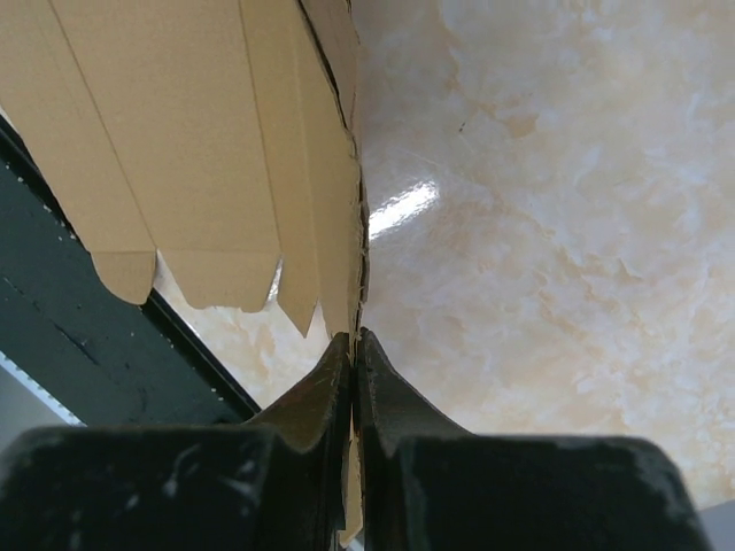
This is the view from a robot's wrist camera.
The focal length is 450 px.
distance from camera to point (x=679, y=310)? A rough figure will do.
roughly 342 millimetres
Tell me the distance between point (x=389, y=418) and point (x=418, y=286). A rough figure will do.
roughly 254 millimetres
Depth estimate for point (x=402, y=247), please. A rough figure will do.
roughly 318 millimetres
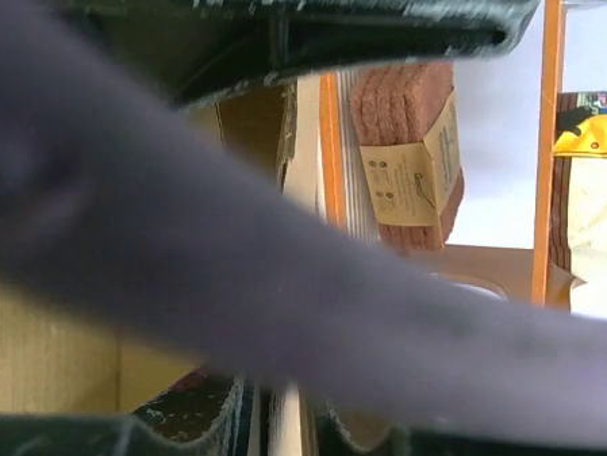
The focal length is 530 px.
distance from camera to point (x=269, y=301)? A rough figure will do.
roughly 78 millimetres
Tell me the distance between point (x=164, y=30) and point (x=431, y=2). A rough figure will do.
roughly 53 millimetres
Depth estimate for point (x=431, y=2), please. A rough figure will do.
roughly 77 millimetres
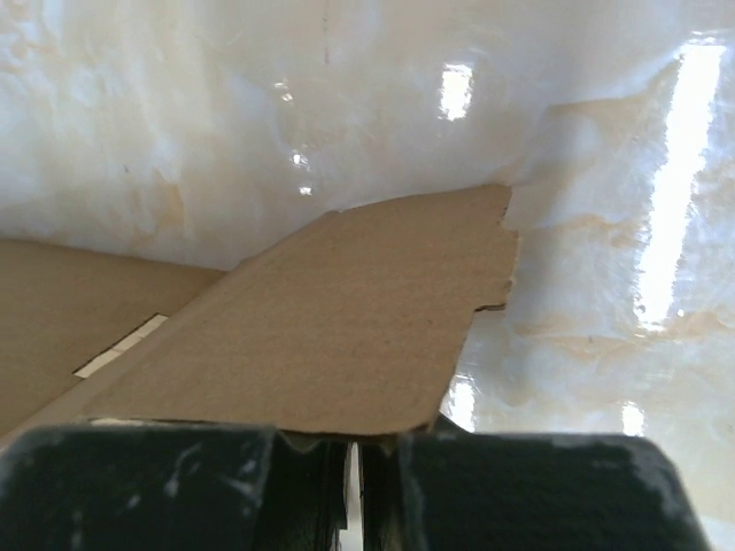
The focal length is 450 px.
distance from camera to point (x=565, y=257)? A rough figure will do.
roughly 114 millimetres
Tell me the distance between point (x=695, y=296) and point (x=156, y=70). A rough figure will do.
roughly 159 millimetres
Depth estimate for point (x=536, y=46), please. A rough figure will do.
roughly 96 millimetres
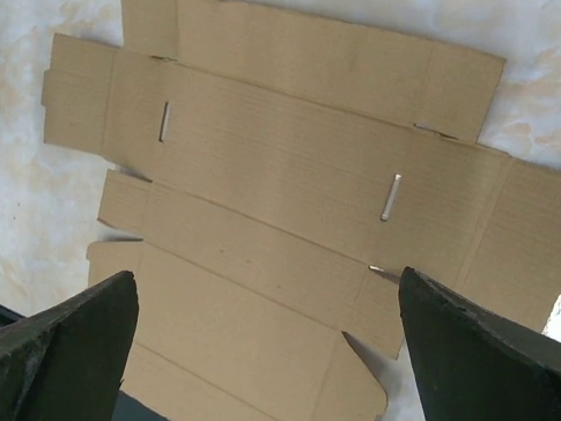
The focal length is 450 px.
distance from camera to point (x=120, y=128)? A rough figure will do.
roughly 358 millimetres
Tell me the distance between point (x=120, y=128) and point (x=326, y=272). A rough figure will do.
roughly 198 millimetres
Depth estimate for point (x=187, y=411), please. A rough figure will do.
roughly 367 millimetres
